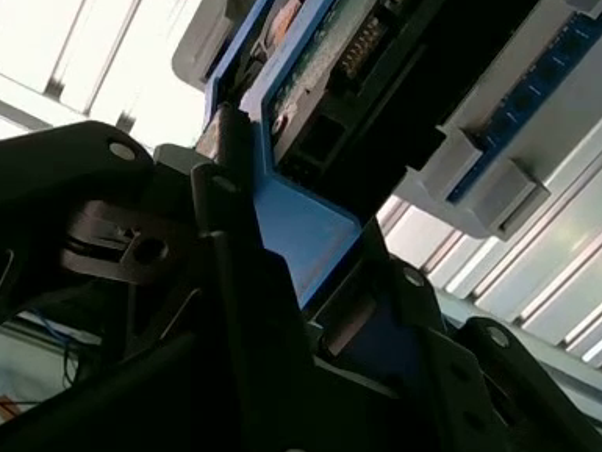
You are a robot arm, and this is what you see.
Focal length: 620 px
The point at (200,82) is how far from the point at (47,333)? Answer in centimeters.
105.2 centimeters or so.

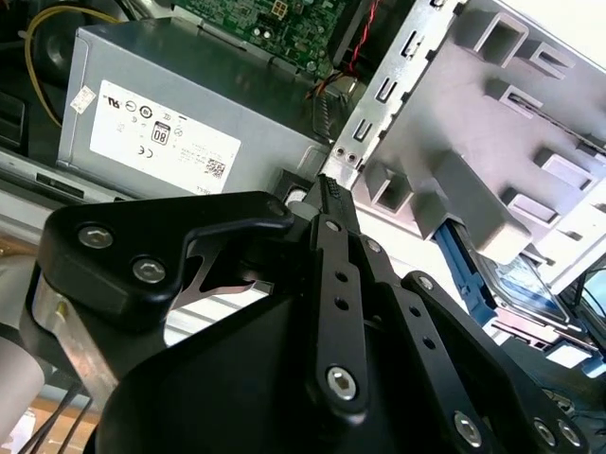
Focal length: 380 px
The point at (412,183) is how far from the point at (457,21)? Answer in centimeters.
14.8 centimeters or so.

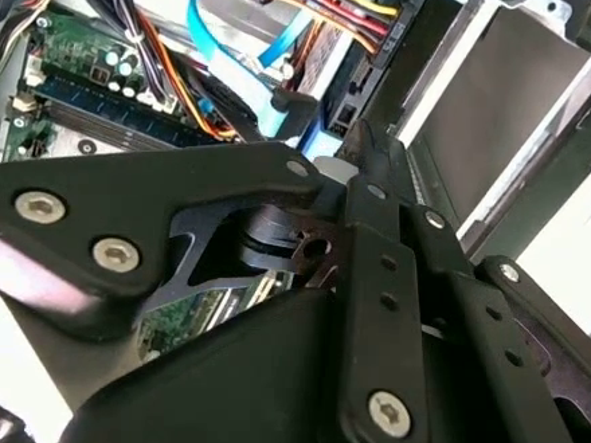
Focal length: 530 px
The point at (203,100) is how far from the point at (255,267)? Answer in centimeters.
21.2 centimeters or so.

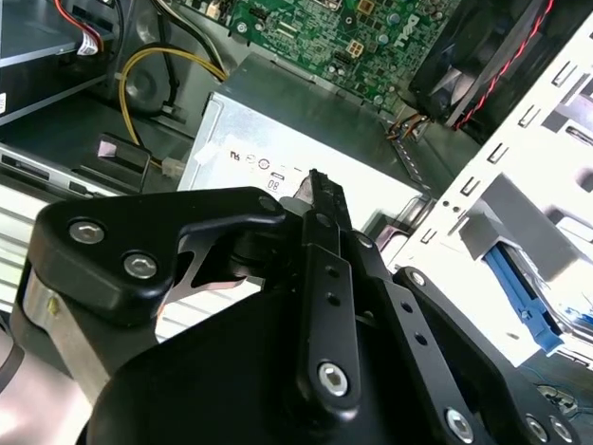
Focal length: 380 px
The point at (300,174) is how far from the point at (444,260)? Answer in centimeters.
29.6 centimeters or so.

